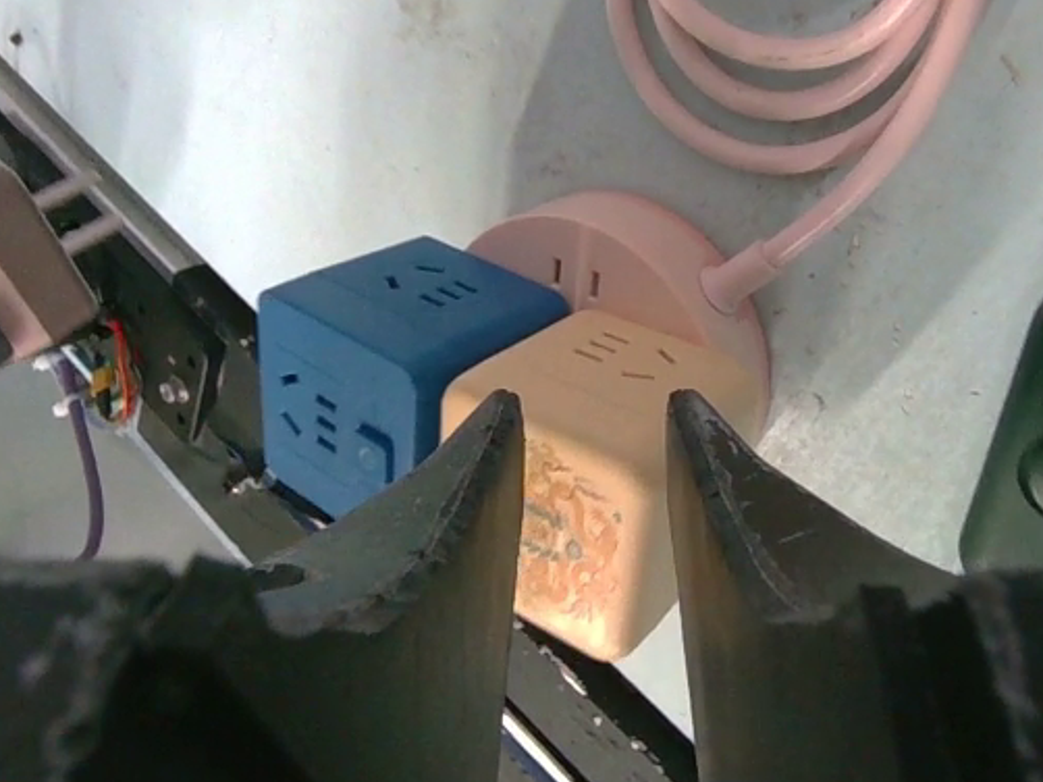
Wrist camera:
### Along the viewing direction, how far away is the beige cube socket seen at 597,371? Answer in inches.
8.1

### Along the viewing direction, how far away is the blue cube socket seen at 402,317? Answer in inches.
8.8

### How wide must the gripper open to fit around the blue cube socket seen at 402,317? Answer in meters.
0.078

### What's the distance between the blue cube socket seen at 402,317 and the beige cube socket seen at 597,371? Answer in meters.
0.054

